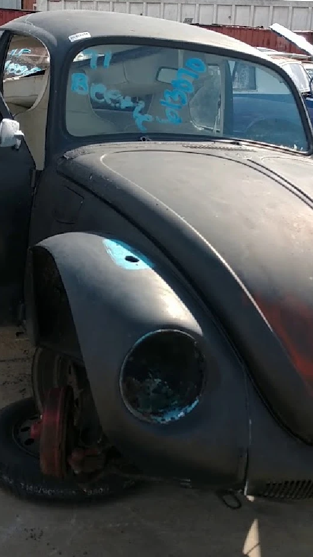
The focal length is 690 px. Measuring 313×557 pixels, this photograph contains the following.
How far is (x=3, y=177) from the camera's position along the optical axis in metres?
3.02

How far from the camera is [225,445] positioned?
6.52 ft

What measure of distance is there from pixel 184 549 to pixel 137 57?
8.00 feet

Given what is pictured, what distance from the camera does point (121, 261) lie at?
225 cm

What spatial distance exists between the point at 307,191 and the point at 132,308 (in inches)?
42.1

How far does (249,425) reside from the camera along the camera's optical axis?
202 cm

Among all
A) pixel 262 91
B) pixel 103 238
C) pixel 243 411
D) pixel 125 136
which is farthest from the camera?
pixel 262 91

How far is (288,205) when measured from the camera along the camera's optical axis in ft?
8.45

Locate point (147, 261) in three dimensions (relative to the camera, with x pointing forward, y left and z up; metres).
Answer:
(2.29, 0.03, 0.06)

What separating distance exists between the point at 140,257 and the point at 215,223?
29cm

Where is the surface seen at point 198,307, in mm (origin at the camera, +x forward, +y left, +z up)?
(2144, -129, -90)

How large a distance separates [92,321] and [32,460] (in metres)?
1.17

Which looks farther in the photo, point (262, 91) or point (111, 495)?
point (262, 91)

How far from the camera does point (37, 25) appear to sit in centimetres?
401

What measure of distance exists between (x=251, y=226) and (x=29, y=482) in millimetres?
1407

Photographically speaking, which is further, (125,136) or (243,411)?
(125,136)

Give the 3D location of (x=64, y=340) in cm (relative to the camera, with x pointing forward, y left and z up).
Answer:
(256, 34, -23)

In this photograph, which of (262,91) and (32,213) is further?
(262,91)

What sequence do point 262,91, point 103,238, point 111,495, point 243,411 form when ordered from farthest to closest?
point 262,91, point 111,495, point 103,238, point 243,411

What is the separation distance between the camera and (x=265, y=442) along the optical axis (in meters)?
2.03

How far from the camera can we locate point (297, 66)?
42.4ft

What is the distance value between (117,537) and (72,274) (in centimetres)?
116

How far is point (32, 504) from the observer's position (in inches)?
113
